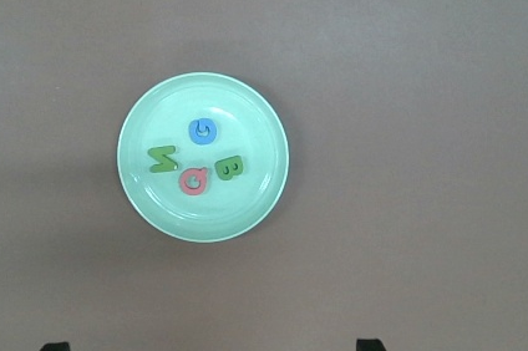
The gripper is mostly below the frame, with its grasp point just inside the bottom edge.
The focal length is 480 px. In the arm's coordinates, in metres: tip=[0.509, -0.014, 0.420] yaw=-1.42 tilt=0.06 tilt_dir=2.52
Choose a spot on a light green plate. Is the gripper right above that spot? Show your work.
Light green plate: pixel (202, 141)
Spot straight below the gripper: (249, 166)
Offset right in the image ≈ -0.056 m
Offset up in the image ≈ 0.032 m
Image right, in the arm's axes = (cos(yaw), sin(yaw)) = (cos(-1.42), sin(-1.42)) = (0.150, -0.989)
Image up, in the arm's axes = (-sin(yaw), cos(yaw)) = (0.989, 0.150)
Move = offset right × image right + offset up × image up = -0.056 × (0.150, -0.989) + 0.032 × (0.989, 0.150) = (0.023, 0.060) m
Target = tip + move = (0.509, -0.014) + (0.023, 0.060) = (0.532, 0.046) m
Length of the move = √(0.023² + 0.060²) = 0.064 m
Lined up (within 0.02 m)? 0.064 ≥ 0.02, so no
